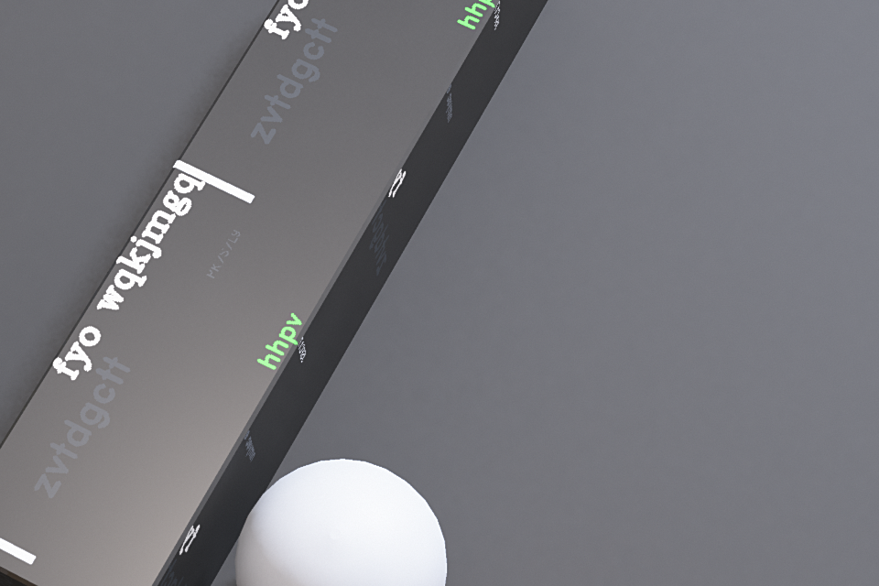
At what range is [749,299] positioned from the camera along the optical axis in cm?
54.3

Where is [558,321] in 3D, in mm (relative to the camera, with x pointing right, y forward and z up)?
(26, 541, -6)

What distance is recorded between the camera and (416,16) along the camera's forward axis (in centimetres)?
52.4

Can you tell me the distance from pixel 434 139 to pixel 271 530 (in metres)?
0.096

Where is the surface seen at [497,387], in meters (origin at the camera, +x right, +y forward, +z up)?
(0.013, 0.536, -0.021)

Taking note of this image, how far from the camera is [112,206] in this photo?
1.817 feet

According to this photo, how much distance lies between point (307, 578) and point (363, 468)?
1.08 inches

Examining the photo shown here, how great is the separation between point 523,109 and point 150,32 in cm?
8.8

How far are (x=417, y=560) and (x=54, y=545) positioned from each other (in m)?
0.071

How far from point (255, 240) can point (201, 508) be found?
0.058 m

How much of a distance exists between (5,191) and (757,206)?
169 mm

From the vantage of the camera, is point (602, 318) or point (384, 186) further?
point (602, 318)

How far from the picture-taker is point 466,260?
1.796 feet

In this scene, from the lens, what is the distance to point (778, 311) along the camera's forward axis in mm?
542

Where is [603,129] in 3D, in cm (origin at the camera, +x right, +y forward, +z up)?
(3.7, 55.9, 3.7)

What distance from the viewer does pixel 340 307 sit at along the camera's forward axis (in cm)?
51.6

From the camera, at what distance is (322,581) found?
47.7cm

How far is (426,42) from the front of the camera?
0.522 m

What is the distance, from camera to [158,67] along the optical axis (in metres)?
0.567
